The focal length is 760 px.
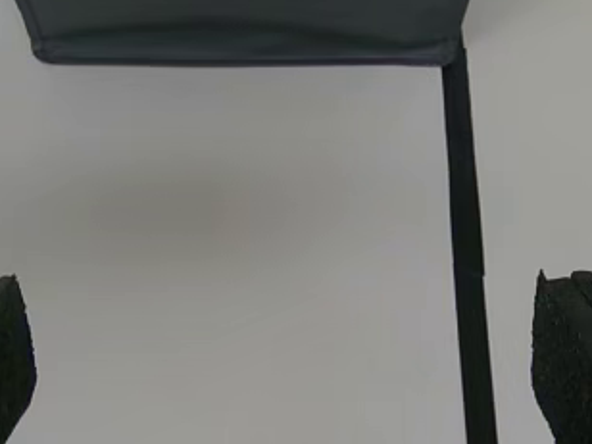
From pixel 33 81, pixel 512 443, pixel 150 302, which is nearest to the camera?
pixel 512 443

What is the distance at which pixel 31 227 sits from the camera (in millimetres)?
480

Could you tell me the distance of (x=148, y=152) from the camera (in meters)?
0.505

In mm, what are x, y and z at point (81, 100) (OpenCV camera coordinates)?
(-145, -82, 523)

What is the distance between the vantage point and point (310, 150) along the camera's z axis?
50.6cm

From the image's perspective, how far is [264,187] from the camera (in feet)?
1.617

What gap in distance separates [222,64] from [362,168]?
124 mm

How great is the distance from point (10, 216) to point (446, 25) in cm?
31.1

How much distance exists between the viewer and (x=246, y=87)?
0.529 metres

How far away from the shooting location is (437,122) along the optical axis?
1.695 feet

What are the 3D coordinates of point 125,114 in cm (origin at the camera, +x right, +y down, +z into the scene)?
(-11.4, -7.2, 51.8)

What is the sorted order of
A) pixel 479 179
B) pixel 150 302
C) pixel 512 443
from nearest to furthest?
pixel 512 443, pixel 150 302, pixel 479 179

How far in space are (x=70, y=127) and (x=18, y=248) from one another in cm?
9.1

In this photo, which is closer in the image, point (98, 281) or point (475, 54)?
point (98, 281)

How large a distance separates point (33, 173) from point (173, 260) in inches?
4.44

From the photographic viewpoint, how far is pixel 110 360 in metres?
0.441

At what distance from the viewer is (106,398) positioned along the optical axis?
43.1 centimetres

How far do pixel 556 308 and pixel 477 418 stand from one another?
1.133ft

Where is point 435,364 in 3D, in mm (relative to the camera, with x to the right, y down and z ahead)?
(82, 84, 439)

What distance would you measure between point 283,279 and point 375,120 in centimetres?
13.3

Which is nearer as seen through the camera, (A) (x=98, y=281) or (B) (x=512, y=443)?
(B) (x=512, y=443)

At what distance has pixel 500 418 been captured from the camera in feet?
1.394

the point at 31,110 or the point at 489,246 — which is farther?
the point at 31,110
